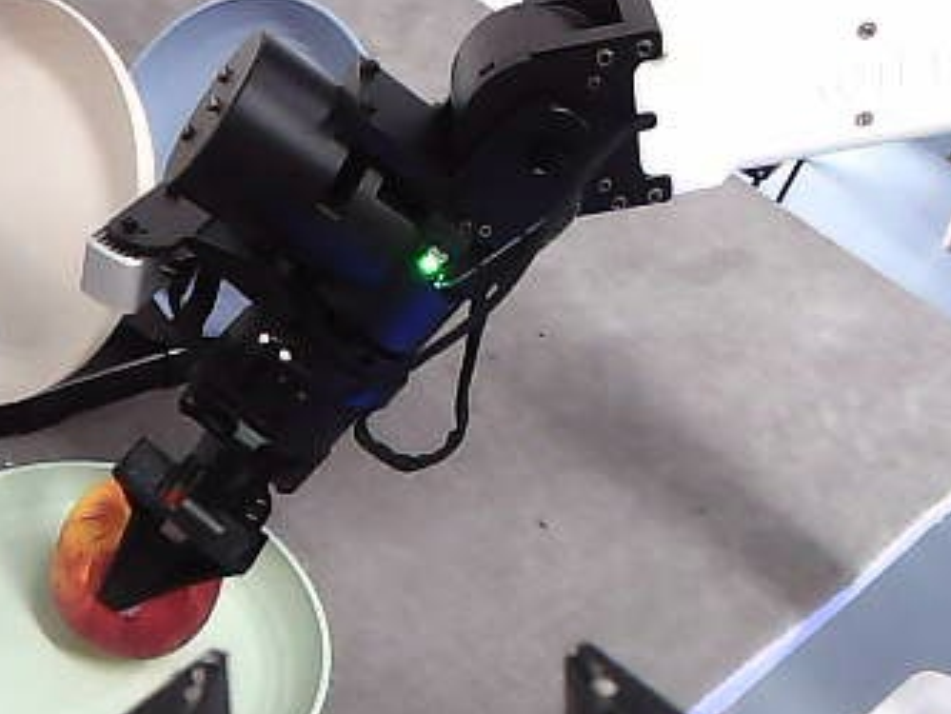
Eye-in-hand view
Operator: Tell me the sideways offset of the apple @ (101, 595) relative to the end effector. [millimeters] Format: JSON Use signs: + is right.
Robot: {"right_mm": -120}
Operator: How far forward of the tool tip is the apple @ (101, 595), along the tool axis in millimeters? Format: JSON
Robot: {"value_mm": 349}
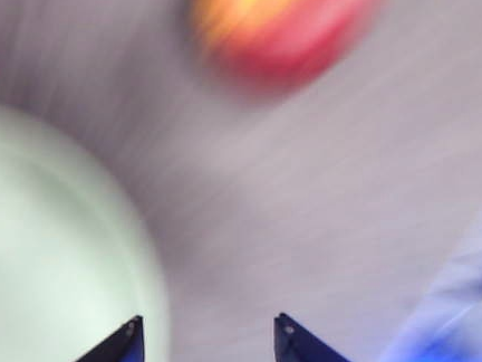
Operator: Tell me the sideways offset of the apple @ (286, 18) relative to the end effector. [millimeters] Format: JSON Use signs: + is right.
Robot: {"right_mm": 32}
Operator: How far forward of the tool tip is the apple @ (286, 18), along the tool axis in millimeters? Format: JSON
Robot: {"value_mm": 119}
